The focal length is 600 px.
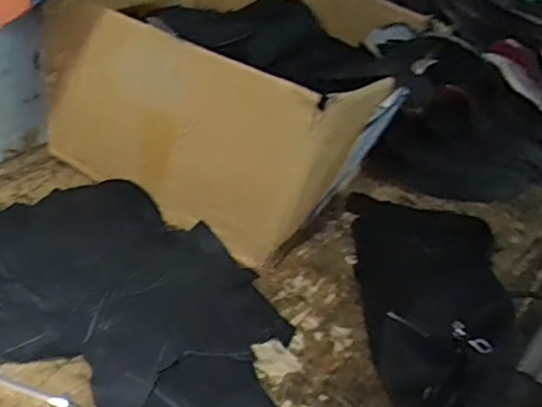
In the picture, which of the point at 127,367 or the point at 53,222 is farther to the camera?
the point at 53,222

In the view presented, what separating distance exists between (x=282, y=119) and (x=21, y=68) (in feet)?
1.197

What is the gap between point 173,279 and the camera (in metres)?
0.651

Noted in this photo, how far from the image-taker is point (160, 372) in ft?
1.859

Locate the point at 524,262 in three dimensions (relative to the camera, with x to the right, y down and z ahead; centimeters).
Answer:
(30.6, 7.5, 84.2)

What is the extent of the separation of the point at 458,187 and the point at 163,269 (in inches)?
19.40

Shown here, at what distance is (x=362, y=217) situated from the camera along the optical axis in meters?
0.815

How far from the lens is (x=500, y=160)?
0.909 m

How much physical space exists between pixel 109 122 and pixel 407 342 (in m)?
0.397

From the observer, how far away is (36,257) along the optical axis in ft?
2.047

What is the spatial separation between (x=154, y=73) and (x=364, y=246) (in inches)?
13.04

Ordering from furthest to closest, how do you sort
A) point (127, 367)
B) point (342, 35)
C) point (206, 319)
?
1. point (342, 35)
2. point (206, 319)
3. point (127, 367)

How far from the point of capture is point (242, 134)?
62.4 cm

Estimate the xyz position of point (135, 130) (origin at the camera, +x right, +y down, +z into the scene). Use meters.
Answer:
(-0.157, -0.085, 0.683)

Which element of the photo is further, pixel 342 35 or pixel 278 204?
pixel 342 35

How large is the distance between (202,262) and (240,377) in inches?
6.08

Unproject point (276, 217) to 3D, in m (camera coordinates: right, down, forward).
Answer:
(0.002, 0.016, 0.672)

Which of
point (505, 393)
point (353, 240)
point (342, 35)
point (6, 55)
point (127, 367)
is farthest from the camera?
point (505, 393)

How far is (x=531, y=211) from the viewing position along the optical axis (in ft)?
3.162

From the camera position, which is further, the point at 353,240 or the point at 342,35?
the point at 342,35

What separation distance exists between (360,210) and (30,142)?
46.4 cm

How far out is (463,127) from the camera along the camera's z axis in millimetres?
899

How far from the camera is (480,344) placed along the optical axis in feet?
1.943
